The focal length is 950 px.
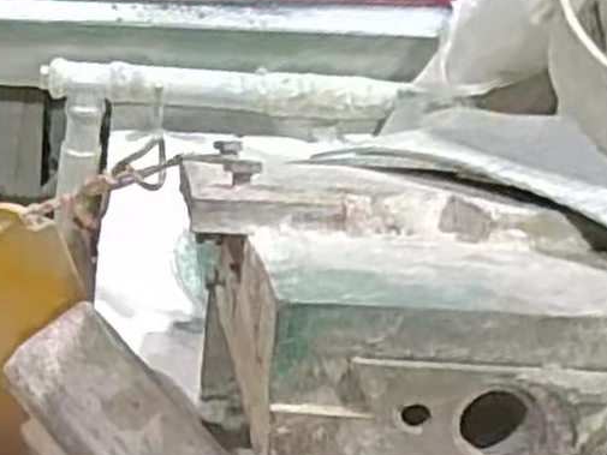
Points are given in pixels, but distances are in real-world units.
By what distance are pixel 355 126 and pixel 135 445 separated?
1.029 ft

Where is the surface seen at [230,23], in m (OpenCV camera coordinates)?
(-0.057, -0.148, 0.714)

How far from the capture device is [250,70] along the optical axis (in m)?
0.706

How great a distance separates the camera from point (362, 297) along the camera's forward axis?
0.270 metres

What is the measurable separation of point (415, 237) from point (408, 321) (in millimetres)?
121

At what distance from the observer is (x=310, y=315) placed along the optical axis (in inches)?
10.26

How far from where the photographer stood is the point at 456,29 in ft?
2.201

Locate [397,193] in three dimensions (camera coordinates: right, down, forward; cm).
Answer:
(3.6, -1.3, 41.2)

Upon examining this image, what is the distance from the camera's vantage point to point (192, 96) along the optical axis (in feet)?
2.237

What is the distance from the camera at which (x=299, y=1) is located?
73.0cm

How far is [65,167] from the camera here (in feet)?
2.305

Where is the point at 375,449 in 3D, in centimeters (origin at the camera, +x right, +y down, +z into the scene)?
(1.8, 6.0, 26.4)

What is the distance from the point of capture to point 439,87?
0.648 meters

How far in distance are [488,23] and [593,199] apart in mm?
317

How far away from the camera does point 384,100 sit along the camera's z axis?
708 millimetres
